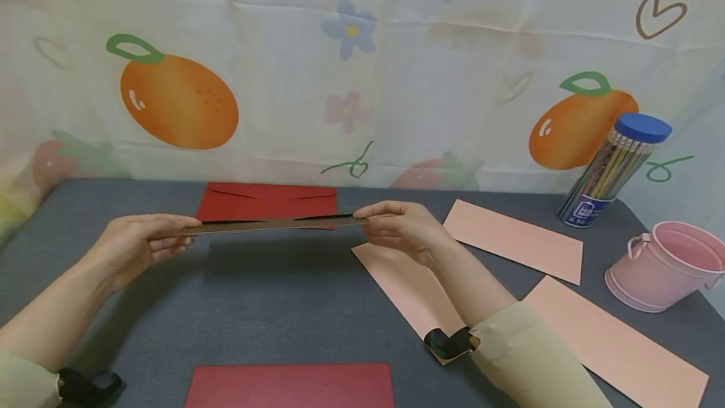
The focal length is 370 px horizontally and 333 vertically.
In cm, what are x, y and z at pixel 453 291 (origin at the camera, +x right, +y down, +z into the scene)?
(9.9, 10.5, 39.2)

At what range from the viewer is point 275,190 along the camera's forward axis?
637 millimetres

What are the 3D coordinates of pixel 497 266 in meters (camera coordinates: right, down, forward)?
(0.207, 0.107, 0.559)

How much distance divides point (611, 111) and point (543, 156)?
11.5cm

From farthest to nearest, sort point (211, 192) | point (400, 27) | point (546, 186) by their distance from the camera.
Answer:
point (546, 186), point (211, 192), point (400, 27)

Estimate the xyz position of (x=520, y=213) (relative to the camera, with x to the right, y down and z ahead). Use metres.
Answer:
(0.281, 0.020, 0.654)

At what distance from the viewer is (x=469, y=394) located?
1.306 ft

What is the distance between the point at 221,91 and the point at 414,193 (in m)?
0.356

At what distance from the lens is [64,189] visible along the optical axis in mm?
600

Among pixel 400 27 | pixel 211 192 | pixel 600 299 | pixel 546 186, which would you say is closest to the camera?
pixel 400 27

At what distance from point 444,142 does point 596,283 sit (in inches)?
13.02

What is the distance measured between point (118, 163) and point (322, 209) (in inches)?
13.52

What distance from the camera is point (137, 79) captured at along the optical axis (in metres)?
0.503

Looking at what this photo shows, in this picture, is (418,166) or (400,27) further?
(418,166)

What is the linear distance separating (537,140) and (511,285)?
27.1 cm

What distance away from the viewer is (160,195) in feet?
2.002

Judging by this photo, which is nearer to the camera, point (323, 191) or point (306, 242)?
point (306, 242)

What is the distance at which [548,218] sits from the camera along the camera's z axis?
2.117 feet

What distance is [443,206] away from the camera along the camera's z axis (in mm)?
665

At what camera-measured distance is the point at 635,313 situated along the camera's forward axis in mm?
505

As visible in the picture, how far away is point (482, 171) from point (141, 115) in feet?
1.822

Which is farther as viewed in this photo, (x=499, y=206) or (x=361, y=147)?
(x=499, y=206)

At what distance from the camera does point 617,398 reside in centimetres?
41.1
